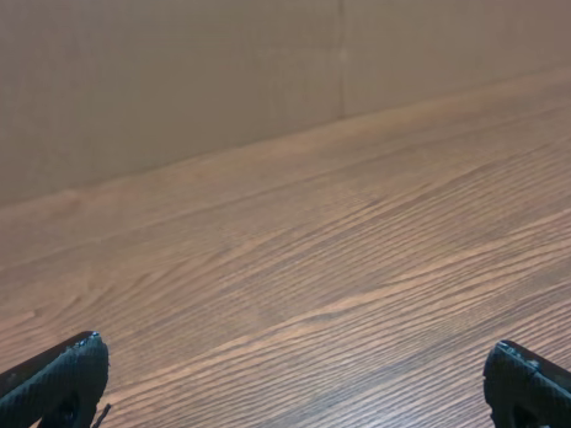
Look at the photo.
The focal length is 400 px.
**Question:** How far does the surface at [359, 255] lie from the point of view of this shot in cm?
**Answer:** approx. 38.2 cm

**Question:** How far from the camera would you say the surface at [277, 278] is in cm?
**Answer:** approx. 36.7 cm

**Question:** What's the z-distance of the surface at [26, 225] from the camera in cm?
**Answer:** approx. 50.2 cm

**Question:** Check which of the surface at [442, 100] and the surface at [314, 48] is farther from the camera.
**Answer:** the surface at [442, 100]

